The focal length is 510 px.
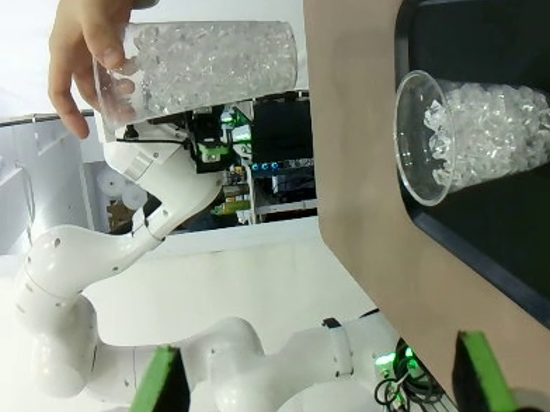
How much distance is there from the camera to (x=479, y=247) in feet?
1.618

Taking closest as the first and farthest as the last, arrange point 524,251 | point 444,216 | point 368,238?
point 524,251
point 444,216
point 368,238

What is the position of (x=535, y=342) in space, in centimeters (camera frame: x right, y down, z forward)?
(24.7, 13.0, 43.1)

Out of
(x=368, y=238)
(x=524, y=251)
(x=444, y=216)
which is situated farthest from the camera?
(x=368, y=238)

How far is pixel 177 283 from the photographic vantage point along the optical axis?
1.218 m

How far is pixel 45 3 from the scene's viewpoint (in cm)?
190.0

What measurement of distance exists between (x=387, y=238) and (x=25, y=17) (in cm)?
189.0

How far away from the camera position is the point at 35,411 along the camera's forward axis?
3.861 feet

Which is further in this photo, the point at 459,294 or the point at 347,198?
the point at 347,198

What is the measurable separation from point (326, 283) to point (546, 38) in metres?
0.971

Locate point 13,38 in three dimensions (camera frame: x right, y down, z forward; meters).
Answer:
(-1.126, -0.719, 1.926)

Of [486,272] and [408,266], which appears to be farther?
[408,266]

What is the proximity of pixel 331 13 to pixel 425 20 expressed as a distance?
317 millimetres

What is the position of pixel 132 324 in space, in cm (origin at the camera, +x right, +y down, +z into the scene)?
(-35.6, 29.8, 122.6)

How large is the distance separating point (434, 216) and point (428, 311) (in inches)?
6.45

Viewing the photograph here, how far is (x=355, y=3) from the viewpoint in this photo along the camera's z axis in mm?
761

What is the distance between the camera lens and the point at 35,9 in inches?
74.75

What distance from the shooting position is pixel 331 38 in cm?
82.2

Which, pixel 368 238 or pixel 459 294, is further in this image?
pixel 368 238

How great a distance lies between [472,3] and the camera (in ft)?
1.404

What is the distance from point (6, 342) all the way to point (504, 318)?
3.754ft

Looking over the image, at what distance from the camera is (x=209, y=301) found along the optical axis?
4.061 feet

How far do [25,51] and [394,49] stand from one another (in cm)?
189.8
